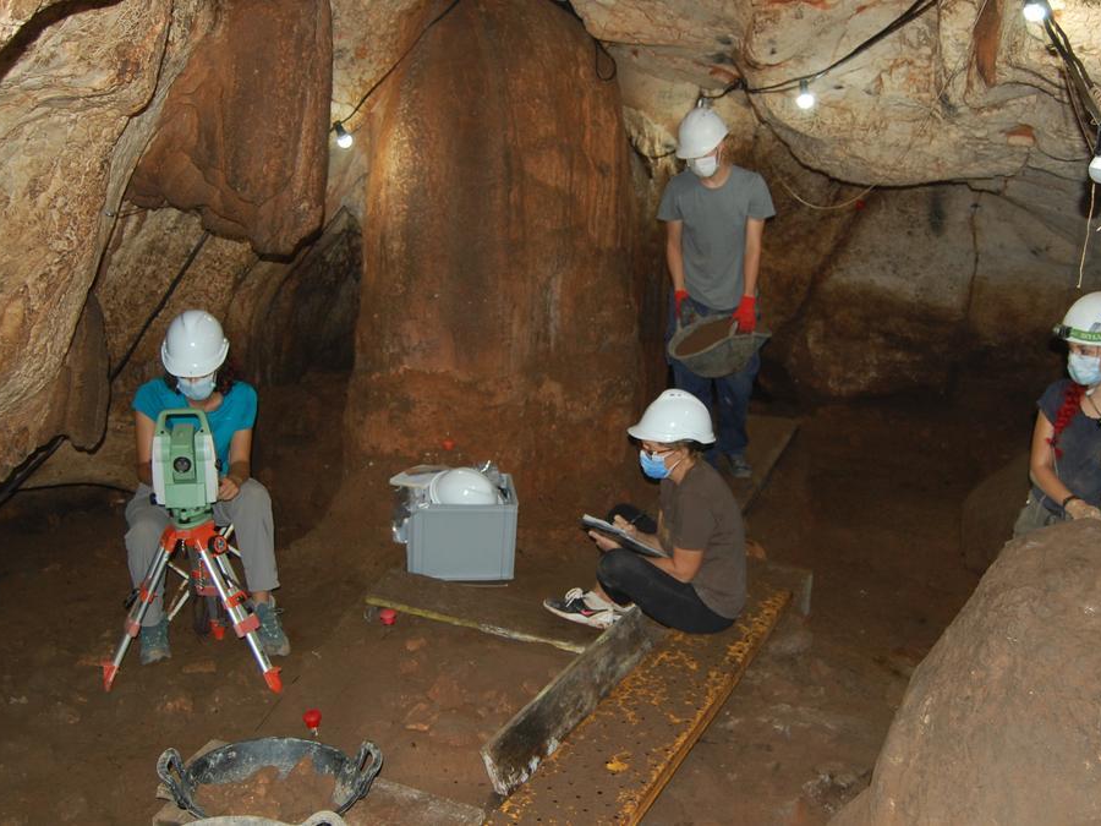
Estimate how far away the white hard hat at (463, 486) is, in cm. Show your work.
Edge pixels: (427, 488), (498, 488)
Real size: about 37.5 cm
Size in pixels = 498 - 427 = 71 px
Focal length: about 1070 px
Distance from the camera = focal length * real size / size in pixels = 1070 * 37.5 / 71 = 565.1 cm
